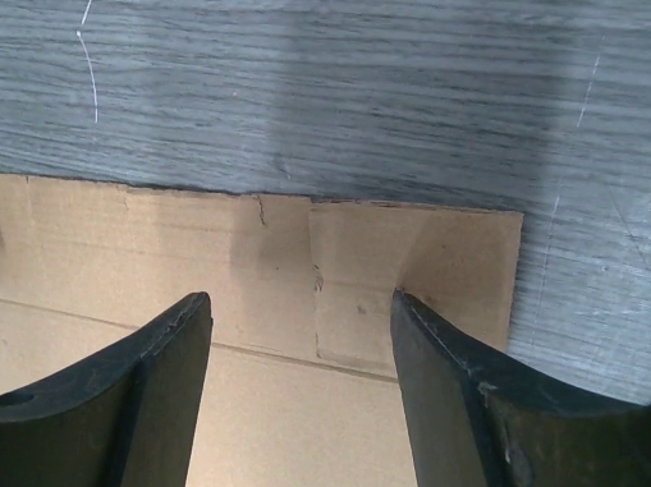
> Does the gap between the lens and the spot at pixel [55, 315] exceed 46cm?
no
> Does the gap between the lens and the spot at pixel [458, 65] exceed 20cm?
no
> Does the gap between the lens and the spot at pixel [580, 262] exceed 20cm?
no
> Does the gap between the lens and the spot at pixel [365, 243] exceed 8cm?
yes
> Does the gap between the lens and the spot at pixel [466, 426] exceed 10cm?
no
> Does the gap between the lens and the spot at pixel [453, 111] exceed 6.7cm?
yes
